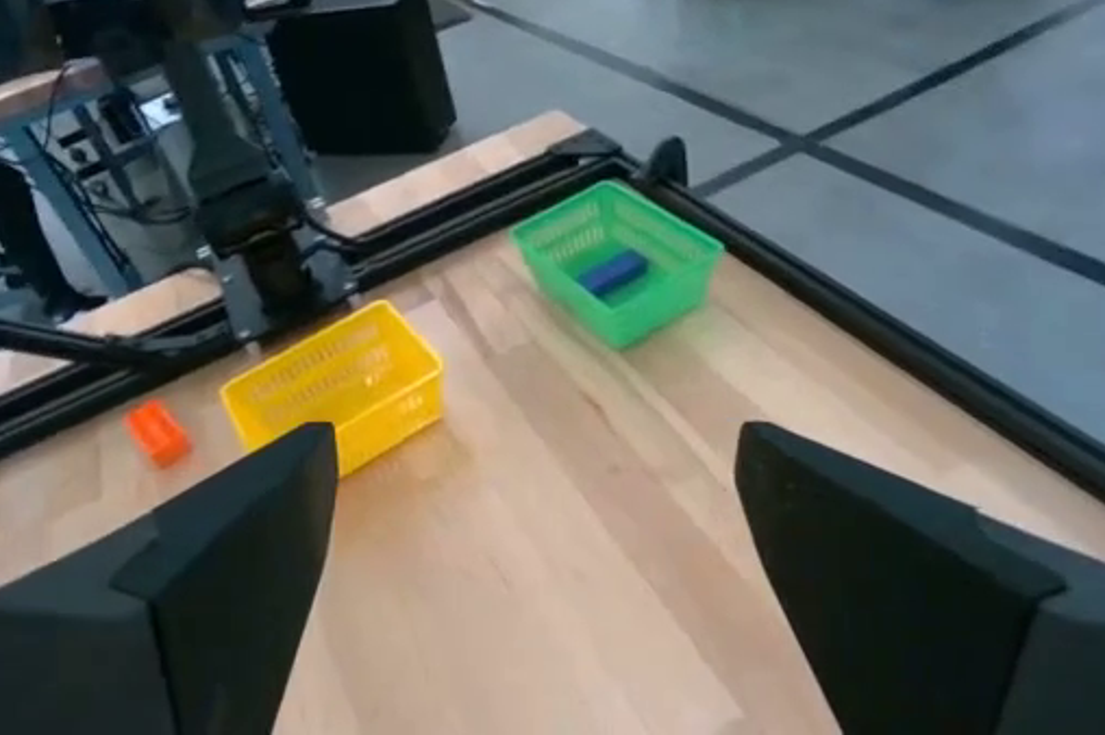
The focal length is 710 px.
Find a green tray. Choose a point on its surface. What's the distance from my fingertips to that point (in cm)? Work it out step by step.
Where the fingertips would meet: pixel (540, 459), depth ≈ 10.9 cm
Green tray: pixel (601, 222), depth ≈ 65.9 cm
Forward = object depth - fingertip depth = 65.9 - 10.9 = 55.0 cm
Right of the fingertips ≈ 11.0 cm
Down from the fingertips ≈ -12.7 cm
Distance = √(forward² + right² + down²) = √(55.0² + 11.0² + (-12.7)²) = 57.5 cm
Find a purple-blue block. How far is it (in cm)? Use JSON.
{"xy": [621, 268], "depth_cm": 60.7}
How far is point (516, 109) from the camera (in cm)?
292.0
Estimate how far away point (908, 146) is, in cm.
216.4
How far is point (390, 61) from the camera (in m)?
2.519
